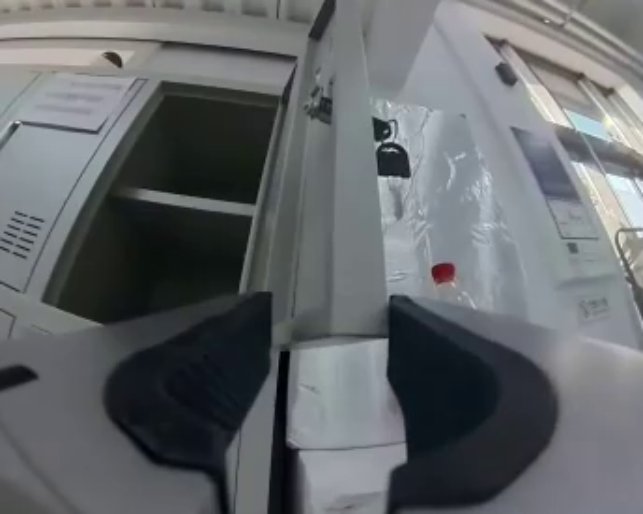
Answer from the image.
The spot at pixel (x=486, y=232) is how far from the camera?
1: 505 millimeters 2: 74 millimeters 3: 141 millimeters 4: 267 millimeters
1: 505 millimeters
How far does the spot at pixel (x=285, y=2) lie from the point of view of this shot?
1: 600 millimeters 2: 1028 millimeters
2: 1028 millimeters
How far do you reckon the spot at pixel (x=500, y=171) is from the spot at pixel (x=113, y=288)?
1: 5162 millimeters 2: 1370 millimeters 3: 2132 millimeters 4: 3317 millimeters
2: 1370 millimeters
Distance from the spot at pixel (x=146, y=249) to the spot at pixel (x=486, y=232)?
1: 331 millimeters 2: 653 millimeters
2: 653 millimeters
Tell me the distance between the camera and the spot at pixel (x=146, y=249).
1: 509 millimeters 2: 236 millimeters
1: 509 millimeters
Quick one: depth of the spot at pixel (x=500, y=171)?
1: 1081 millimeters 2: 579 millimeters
1: 1081 millimeters
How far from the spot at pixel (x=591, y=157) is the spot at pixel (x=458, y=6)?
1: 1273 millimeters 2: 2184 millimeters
2: 2184 millimeters
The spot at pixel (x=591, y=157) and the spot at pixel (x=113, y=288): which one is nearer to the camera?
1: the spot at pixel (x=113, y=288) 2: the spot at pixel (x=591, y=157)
1: the spot at pixel (x=113, y=288)
